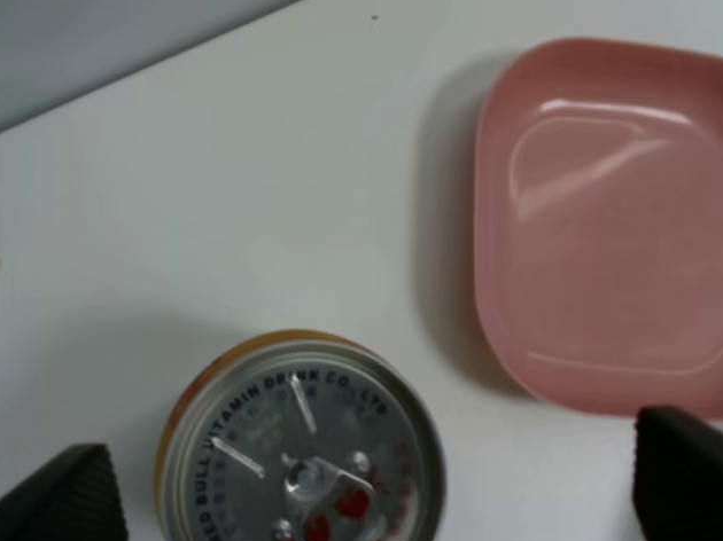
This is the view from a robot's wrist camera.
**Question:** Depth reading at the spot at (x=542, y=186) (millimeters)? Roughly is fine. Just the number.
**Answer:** 255

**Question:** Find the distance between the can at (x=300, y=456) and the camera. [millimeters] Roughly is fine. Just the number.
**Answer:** 142

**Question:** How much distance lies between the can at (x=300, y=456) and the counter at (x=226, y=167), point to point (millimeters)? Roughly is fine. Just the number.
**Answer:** 122

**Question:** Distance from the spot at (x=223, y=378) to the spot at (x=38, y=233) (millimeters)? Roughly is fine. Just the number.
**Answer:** 111

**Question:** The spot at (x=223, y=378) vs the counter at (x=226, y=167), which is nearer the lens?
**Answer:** spot at (x=223, y=378)

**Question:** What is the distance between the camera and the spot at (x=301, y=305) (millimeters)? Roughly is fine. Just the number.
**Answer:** 231

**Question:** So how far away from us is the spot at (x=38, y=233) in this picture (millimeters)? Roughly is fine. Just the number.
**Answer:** 218

